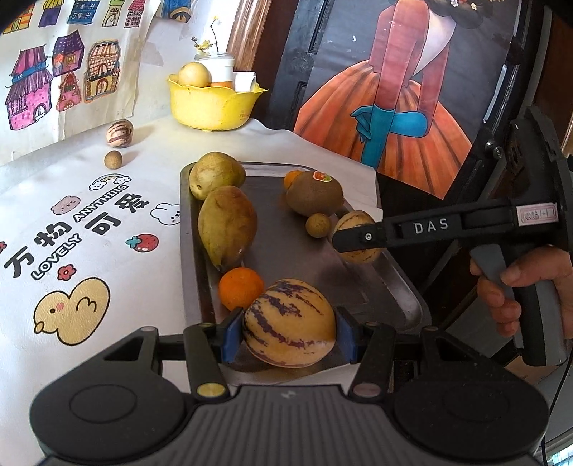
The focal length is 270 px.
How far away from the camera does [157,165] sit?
1.071 feet

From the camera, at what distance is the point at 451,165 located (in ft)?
2.513

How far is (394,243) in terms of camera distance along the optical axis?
0.154 metres

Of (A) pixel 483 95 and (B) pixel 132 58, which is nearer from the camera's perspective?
(B) pixel 132 58

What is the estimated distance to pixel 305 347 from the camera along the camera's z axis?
0.119m

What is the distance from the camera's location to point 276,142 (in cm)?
51.1

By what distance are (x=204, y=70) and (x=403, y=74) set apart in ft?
1.960

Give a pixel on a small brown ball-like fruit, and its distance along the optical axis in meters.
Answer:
[113, 160], 0.282 meters

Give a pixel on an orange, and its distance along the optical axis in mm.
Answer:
(240, 289), 176 mm

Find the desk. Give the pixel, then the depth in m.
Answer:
[107,222], 0.218 m

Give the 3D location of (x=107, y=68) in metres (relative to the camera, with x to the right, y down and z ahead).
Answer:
(-0.291, -0.291, 0.277)

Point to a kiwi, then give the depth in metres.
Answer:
(314, 193), 0.281 metres

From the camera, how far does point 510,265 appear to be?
0.134 metres

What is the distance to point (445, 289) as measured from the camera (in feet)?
2.939

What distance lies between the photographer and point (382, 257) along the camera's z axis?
0.865 feet

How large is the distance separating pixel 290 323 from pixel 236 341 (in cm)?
2.6

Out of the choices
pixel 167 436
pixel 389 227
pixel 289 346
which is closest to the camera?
pixel 167 436

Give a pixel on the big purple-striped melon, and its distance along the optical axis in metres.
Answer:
[289,322], 0.120 metres

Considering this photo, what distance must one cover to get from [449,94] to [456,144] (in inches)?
7.01

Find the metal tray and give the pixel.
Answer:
(400, 296)

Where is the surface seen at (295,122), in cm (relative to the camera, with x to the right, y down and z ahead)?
(2.4, -40.2, 78.4)

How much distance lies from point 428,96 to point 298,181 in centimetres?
68.6

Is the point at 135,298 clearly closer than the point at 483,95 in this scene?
Yes
